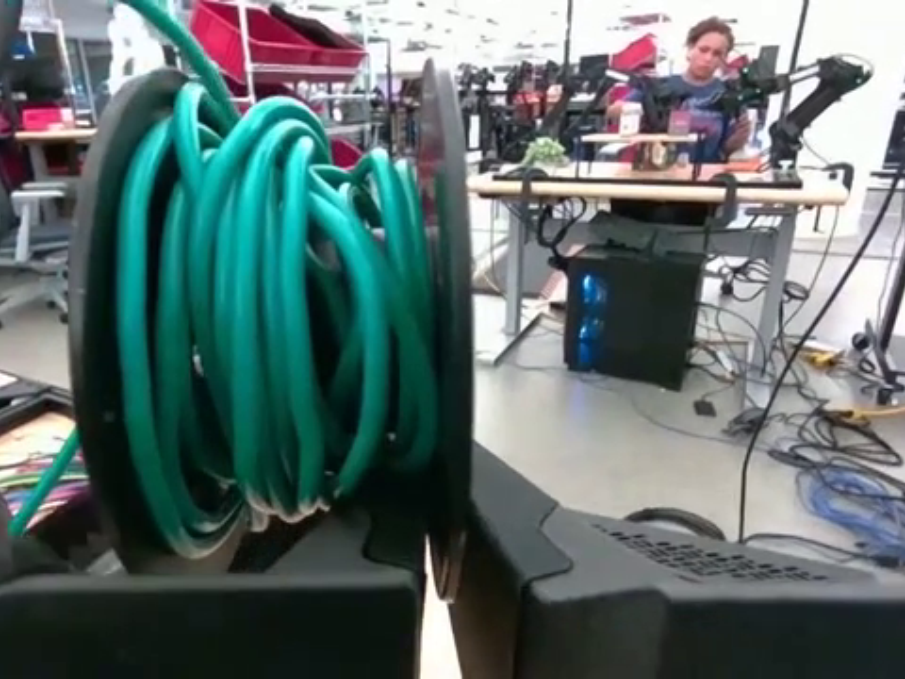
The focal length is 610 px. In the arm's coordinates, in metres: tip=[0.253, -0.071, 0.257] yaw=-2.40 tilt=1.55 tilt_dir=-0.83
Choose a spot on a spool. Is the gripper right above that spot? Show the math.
Spool: at (140, 104)
Spot straight below the gripper: (431, 446)
Offset right in the image ≈ -0.038 m
Offset up in the image ≈ 0.003 m
Image right, in the arm's axes = (cos(yaw), sin(yaw)) = (cos(-2.40), sin(-2.40)) = (-0.737, -0.675)
Image up, in the arm's axes = (-sin(yaw), cos(yaw)) = (0.675, -0.737)
Move = offset right · image right + offset up · image up = -0.038 · (-0.737, -0.675) + 0.003 · (0.675, -0.737) = (0.030, 0.023) m
Target = tip + move = (0.253, -0.071) + (0.030, 0.023) = (0.283, -0.048) m
Length of the move = √(0.030² + 0.023²) = 0.038 m
Lined up (within 0.02 m)? 0.038 ≥ 0.02, so no
